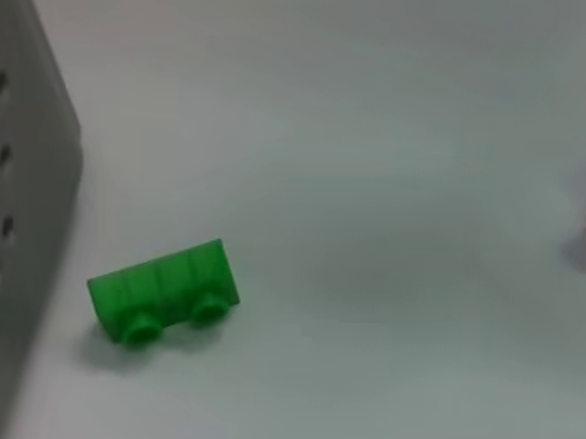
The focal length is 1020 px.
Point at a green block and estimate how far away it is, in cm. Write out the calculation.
Location: (189, 285)
Edges: (99, 318), (232, 276)
Apparent size = √((232 - 99)² + (318 - 276)²) = 139 px
Physical size ≈ 3.1 cm
Depth = focal length · physical size / apparent size = 1020 · 3.1 / 139 = 22.7 cm
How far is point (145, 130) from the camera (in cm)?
27.0
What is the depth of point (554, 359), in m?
0.236
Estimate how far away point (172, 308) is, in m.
0.235
